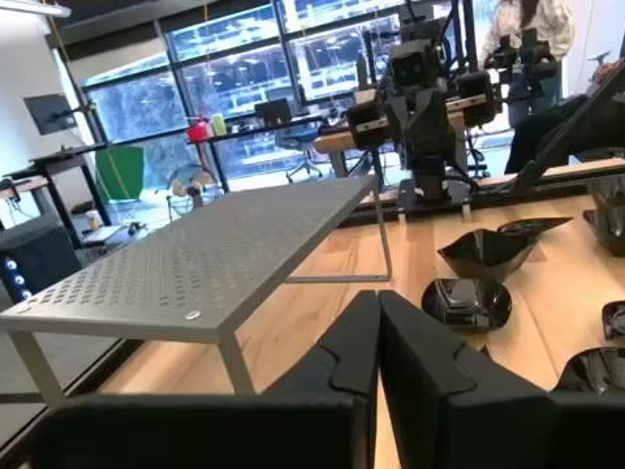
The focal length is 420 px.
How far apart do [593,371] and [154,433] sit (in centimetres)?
33.2

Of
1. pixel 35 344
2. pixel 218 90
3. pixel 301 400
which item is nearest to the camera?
pixel 301 400

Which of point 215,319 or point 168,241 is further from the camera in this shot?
point 168,241

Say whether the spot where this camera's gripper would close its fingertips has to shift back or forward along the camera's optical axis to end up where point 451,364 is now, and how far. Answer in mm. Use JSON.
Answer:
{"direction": "back", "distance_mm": 43}

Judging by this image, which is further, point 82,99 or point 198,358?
point 82,99

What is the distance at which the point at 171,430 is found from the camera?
36 millimetres

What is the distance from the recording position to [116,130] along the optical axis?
14.540 feet

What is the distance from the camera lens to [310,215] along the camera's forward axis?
0.402 meters

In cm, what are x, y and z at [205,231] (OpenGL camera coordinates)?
(-10.9, 0.3, -43.8)

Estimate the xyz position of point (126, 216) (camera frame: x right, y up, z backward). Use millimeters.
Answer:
(-1936, 183, -4548)

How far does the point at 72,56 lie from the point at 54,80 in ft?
0.950

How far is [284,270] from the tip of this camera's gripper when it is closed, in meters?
0.199

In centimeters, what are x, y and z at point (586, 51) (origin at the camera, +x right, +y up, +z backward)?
(247.4, 165.2, -363.1)

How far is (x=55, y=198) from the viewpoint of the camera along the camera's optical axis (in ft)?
12.264

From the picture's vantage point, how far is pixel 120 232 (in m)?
4.389

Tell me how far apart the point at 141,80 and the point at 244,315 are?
14.862ft

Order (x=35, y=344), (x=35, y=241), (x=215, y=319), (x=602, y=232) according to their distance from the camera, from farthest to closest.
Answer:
1. (x=35, y=241)
2. (x=602, y=232)
3. (x=35, y=344)
4. (x=215, y=319)

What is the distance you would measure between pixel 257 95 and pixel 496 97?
373.0 centimetres

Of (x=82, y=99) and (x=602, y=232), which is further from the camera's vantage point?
(x=82, y=99)

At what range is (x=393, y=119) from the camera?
1.702 feet

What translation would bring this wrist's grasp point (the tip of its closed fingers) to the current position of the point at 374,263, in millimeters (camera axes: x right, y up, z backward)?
(70, -21, -481)

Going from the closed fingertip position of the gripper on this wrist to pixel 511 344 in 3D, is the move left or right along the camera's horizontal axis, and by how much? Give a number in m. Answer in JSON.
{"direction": "right", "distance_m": 0.159}

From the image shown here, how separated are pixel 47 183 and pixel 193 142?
1.274m

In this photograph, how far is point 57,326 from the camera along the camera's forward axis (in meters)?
0.298

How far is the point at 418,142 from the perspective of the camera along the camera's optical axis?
0.665 metres

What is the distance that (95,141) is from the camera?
4395 mm

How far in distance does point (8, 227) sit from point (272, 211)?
3925 mm
